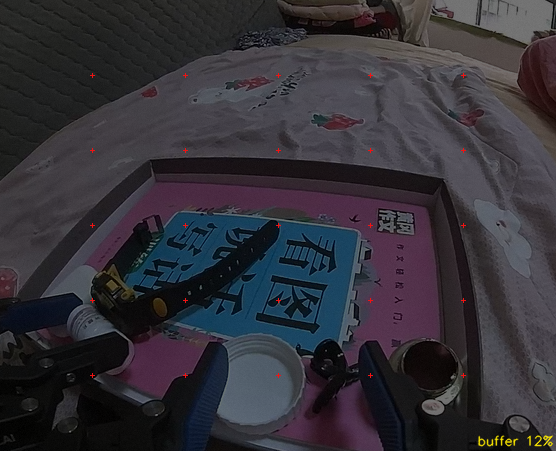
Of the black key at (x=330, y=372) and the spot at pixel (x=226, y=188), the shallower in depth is the black key at (x=330, y=372).
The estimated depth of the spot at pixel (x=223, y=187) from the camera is 31 centimeters.
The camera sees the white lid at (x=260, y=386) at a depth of 13 centimeters.
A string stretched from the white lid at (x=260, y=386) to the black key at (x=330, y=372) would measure 3 centimeters.
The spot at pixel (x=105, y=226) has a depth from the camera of 26 centimeters.
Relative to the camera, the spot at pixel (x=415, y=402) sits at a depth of 7 centimeters.
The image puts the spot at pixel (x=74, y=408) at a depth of 14 centimeters.
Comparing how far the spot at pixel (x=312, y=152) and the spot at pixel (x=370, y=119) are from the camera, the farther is the spot at pixel (x=370, y=119).
